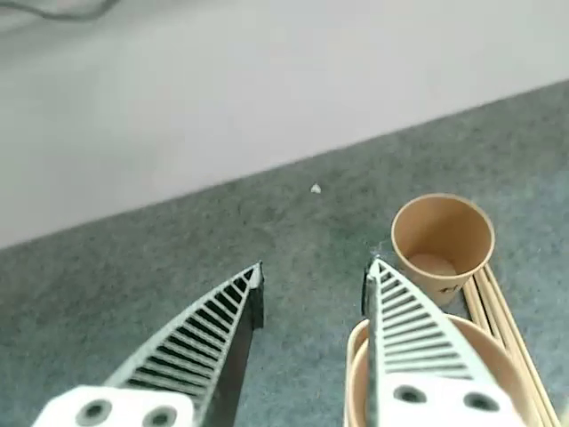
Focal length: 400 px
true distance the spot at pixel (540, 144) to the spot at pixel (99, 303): 513 millimetres
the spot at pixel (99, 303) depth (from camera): 439 millimetres
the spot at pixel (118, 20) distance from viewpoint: 333 millimetres
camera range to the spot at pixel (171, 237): 472 millimetres
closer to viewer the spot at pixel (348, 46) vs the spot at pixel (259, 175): the spot at pixel (348, 46)
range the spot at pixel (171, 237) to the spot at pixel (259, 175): 129 millimetres
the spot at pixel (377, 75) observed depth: 436 millimetres
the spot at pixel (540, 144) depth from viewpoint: 442 millimetres
